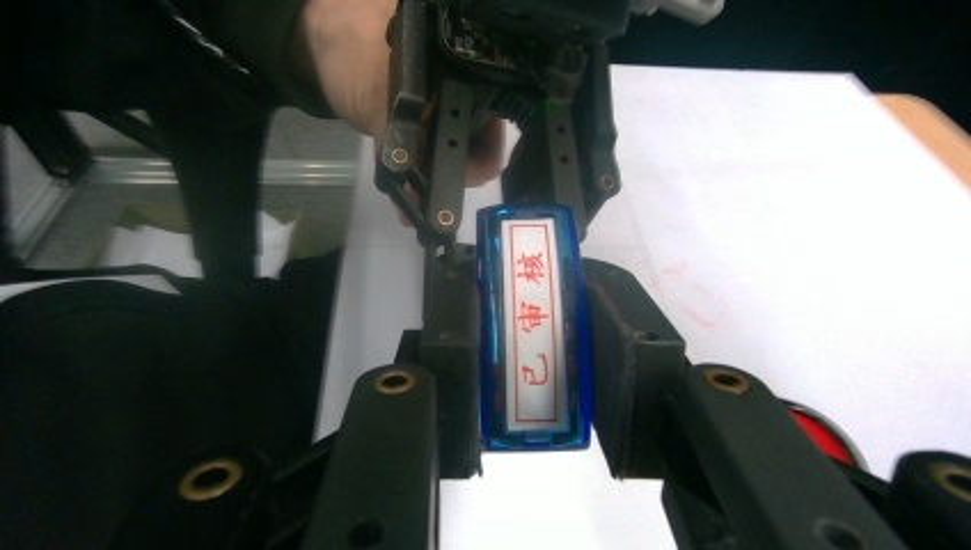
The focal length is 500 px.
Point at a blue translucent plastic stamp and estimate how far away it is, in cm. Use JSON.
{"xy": [534, 365], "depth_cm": 8.7}
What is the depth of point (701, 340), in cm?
29.5
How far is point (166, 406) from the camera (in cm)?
24.8
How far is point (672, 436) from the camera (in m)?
0.074
